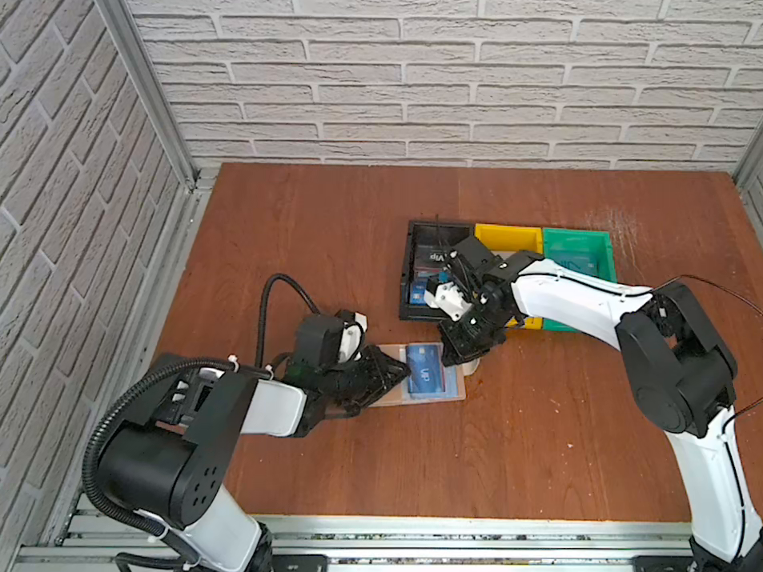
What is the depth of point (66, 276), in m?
0.863
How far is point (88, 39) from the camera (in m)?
0.920
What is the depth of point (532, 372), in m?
0.962
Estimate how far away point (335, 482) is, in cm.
84.0
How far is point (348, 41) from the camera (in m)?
1.043
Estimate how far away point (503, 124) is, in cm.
119.3
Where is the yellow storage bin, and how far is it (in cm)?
(522, 238), 104.3 cm
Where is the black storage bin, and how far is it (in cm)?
(427, 245), 109.6 cm
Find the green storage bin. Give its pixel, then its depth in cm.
(586, 250), 118.6 cm
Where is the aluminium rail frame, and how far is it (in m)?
(114, 569), 0.690 m
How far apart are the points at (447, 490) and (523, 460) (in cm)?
12.0
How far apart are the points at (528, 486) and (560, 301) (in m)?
0.334
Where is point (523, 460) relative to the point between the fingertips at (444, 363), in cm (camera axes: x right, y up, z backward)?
11.7, -12.5, 9.0
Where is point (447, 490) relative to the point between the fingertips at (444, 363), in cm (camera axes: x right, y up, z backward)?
0.4, -15.7, 11.7
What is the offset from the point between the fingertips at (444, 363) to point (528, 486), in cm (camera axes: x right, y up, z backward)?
12.1, -15.2, 11.6
